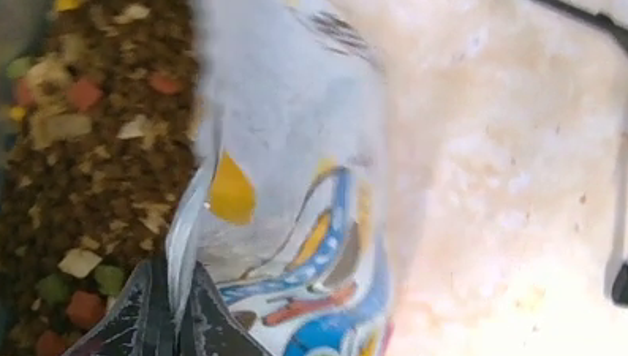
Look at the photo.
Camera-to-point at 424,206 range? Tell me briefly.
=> Depth: 16.2 inches.
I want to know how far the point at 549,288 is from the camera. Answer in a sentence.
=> The camera is 16.0 inches from the point at 549,288.
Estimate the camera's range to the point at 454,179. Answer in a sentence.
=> The depth is 16.2 inches.
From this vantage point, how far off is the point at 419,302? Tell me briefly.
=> 16.2 inches, roughly.
